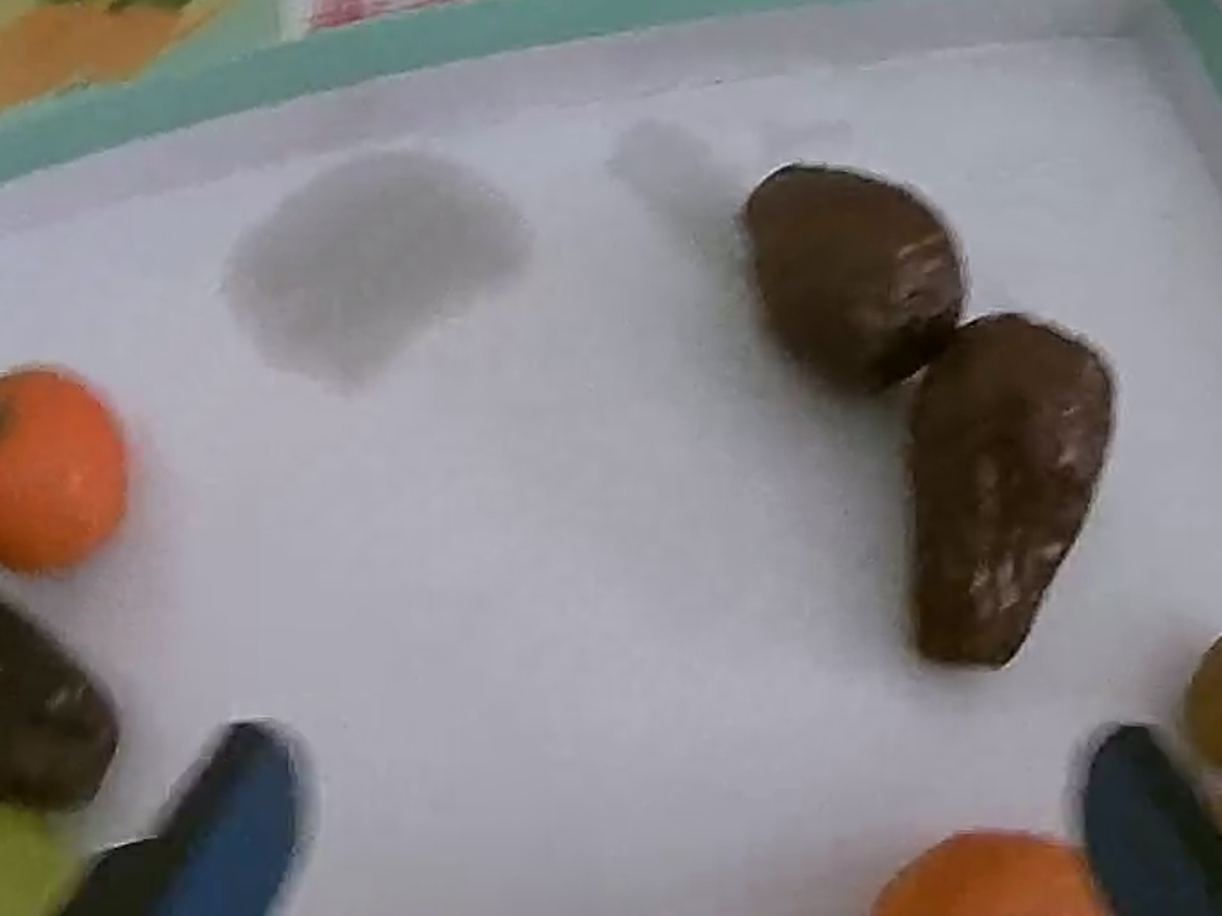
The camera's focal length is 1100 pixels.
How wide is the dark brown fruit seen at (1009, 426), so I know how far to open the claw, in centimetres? 2.8 centimetres
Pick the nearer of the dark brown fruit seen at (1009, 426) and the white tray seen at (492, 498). The dark brown fruit
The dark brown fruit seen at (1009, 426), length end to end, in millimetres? 53 millimetres
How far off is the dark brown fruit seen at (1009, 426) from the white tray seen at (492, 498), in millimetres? 84 millimetres
